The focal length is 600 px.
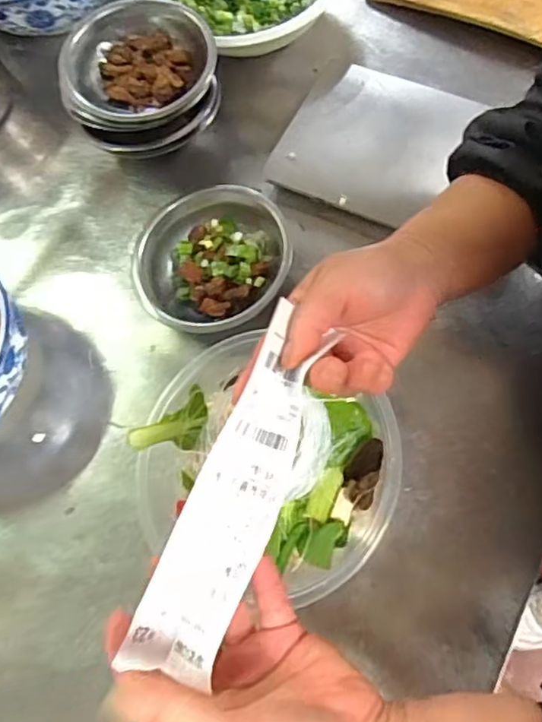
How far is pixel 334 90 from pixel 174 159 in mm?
171

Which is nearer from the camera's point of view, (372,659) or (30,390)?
(372,659)

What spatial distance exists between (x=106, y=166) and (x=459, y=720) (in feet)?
1.706

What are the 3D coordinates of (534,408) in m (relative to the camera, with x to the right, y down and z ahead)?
(0.206, 0.034, 0.461)

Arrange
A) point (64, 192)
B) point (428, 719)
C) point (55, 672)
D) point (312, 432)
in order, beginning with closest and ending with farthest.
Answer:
point (428, 719)
point (312, 432)
point (55, 672)
point (64, 192)

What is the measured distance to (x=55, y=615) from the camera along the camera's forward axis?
49.2 cm

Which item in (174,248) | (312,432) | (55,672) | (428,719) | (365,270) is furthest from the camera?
(174,248)

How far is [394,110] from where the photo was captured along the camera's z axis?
53.5 cm

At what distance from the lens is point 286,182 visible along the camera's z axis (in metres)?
0.532

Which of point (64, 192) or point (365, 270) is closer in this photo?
point (365, 270)

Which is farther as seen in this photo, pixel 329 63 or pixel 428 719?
pixel 329 63

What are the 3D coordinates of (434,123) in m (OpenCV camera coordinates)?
(0.155, -0.226, 0.523)

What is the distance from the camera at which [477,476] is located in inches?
18.01

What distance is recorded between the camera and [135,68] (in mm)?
533

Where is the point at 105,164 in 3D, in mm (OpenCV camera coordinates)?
(-162, -198, 591)

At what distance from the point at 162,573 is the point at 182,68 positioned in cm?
41.9

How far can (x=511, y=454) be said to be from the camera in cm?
45.7

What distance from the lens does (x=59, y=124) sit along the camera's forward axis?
635mm

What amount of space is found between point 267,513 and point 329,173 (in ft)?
1.051

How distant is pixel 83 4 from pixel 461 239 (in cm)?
51.2

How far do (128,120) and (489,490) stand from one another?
42.0cm

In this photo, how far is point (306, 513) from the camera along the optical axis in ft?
1.392

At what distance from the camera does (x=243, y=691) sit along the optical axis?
32.0cm
